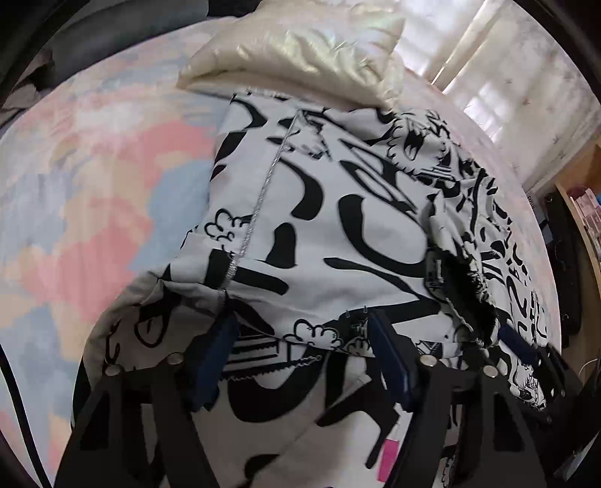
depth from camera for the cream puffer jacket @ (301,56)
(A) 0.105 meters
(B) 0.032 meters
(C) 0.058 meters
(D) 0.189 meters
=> (D) 0.189 meters
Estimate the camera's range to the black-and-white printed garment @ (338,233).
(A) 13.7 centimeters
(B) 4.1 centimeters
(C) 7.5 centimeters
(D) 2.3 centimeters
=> (A) 13.7 centimeters
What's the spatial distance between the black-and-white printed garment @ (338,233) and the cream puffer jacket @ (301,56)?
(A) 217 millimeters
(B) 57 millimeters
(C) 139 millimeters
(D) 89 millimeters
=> (A) 217 millimeters
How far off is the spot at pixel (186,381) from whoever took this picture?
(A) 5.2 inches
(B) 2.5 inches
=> (B) 2.5 inches
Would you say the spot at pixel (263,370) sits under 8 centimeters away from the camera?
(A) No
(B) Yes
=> (A) No
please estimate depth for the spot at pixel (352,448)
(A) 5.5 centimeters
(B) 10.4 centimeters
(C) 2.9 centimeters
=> (B) 10.4 centimeters
